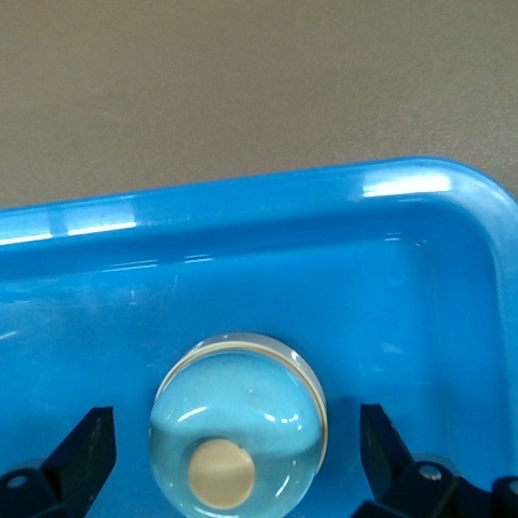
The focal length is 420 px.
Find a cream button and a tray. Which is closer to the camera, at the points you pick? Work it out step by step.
Cream button: pixel (220, 468), depth ~ 11.8 cm
Tray: pixel (395, 270), depth ~ 15.2 cm
Compare the depths: 11.8 < 15.2
Answer: cream button
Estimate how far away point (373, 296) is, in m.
0.153
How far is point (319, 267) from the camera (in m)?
0.155
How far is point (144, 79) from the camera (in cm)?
16.3
